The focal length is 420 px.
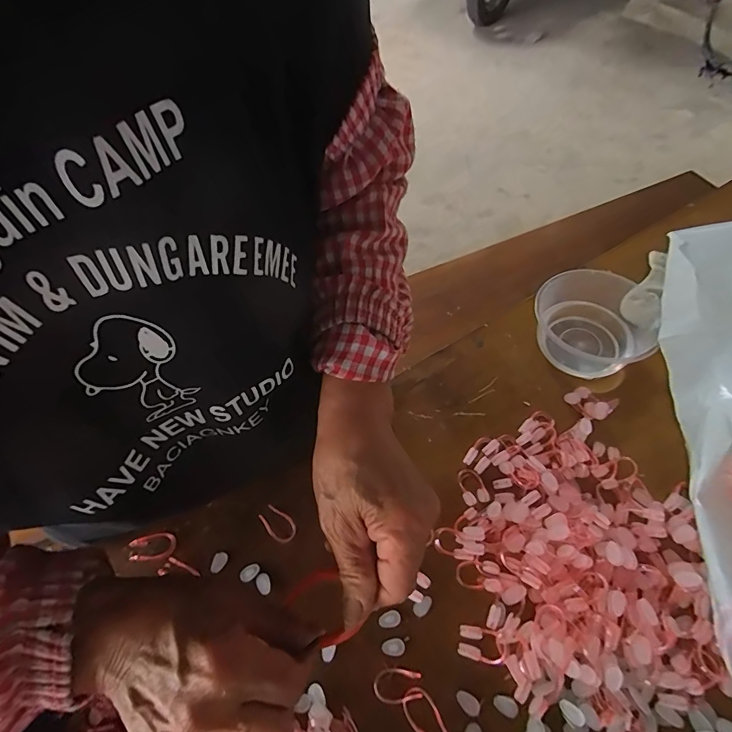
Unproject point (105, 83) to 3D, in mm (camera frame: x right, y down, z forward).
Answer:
(-152, -165, 246)

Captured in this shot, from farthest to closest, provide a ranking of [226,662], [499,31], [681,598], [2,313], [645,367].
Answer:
1. [499,31]
2. [645,367]
3. [681,598]
4. [226,662]
5. [2,313]

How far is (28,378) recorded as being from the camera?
156 millimetres

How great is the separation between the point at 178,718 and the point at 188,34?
35.1 centimetres

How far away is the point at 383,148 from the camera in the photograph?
264 mm

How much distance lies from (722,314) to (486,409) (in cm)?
20.1

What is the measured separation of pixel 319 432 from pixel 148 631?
0.133m

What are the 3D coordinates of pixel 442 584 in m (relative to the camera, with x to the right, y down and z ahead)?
(0.063, 0.181, 0.348)

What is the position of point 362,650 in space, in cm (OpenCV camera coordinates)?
(-0.3, 22.8, 33.8)

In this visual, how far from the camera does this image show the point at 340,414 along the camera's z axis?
0.836 ft

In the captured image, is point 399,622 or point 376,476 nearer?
point 376,476

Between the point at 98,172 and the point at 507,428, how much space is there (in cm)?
38.2

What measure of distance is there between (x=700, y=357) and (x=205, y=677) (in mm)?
385

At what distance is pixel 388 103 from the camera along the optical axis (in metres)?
0.260

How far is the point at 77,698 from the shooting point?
0.707 ft

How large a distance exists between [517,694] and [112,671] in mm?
266

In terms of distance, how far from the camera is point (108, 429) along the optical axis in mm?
196

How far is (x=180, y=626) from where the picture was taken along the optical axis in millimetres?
217

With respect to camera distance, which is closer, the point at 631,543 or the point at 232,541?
the point at 631,543

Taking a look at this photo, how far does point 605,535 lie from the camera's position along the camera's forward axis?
13.58 inches

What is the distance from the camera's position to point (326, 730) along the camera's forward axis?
0.298 m

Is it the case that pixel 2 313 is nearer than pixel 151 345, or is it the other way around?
pixel 2 313

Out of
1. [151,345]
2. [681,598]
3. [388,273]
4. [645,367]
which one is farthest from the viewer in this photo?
[645,367]
